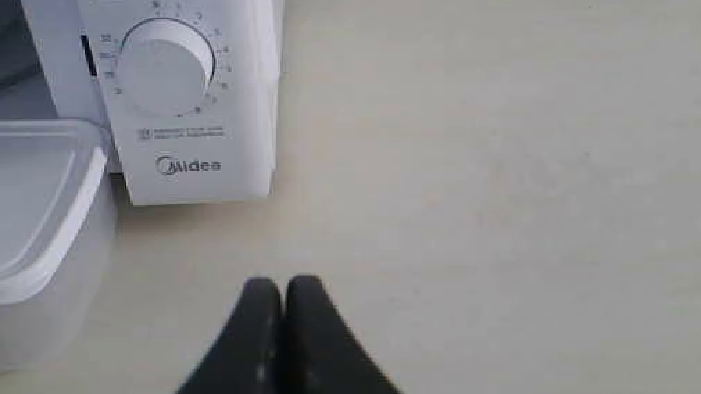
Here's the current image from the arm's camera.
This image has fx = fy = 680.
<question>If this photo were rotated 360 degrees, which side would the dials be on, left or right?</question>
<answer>left</answer>
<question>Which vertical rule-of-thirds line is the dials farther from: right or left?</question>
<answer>right</answer>
